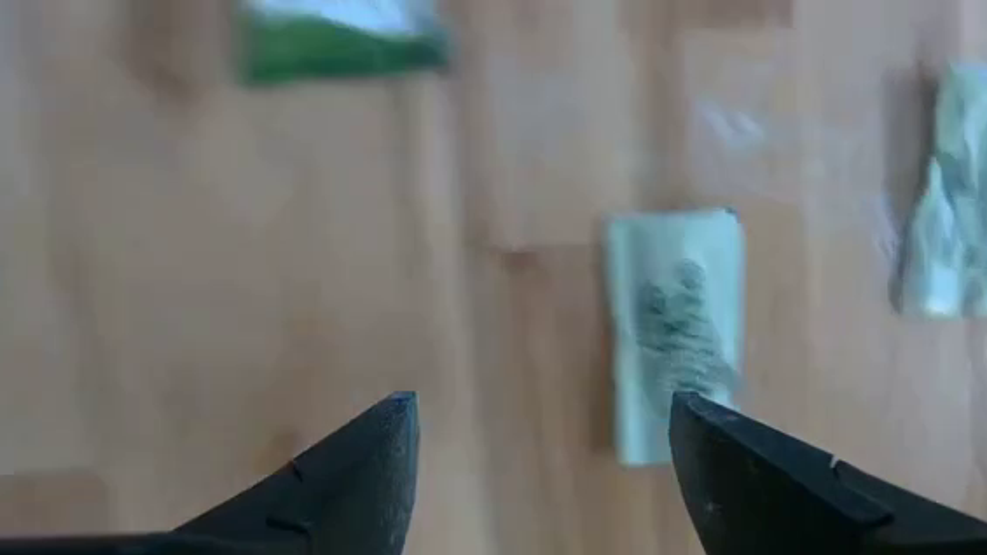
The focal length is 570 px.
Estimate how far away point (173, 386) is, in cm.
13.6
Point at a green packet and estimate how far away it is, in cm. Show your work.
Position in the image: (308, 37)
Edge pixels: (240, 42), (446, 42)
Size in pixels = 446 - 240 = 206 px
Actual size: about 4.7 cm
Depth = focal length * actual size / size in pixels = 570 * 4.7 / 206 = 13.0 cm
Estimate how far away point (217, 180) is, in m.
0.133
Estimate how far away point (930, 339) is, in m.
0.147
